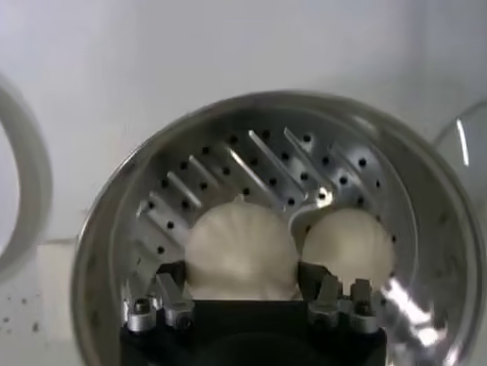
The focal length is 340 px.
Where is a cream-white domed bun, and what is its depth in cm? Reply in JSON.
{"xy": [347, 244], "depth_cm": 26.7}
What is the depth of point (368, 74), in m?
0.418
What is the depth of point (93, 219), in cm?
22.3
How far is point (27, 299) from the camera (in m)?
0.463
